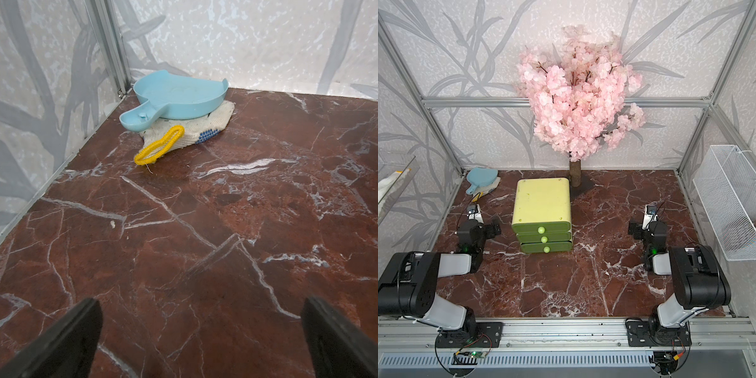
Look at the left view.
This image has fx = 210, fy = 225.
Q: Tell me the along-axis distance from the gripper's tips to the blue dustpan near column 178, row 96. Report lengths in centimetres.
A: 31.2 centimetres.
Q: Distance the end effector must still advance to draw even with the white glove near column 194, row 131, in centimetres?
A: 23.3 centimetres.
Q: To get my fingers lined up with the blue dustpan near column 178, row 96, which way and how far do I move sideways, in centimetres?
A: Left: 3.7 centimetres.
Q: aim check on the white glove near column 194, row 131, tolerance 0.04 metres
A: Yep.
